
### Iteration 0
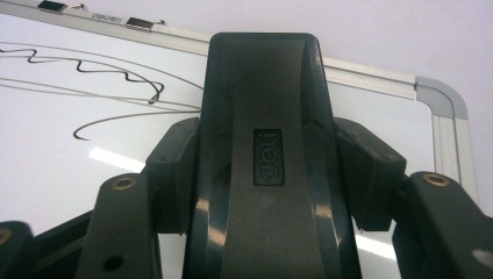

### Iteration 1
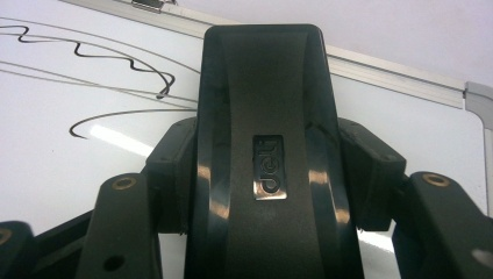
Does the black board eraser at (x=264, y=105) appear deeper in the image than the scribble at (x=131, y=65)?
no

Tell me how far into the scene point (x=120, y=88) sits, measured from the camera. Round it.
13 cm

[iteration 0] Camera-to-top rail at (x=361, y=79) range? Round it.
16 cm

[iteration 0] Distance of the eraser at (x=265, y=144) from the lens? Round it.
8 cm

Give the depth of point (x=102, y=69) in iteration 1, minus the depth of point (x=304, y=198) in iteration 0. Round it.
6 cm

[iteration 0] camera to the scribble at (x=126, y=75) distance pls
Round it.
15 cm

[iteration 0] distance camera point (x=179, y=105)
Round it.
15 cm

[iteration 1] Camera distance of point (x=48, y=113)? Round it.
12 cm

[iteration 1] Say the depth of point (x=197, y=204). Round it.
8 cm

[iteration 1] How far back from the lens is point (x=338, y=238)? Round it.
7 cm

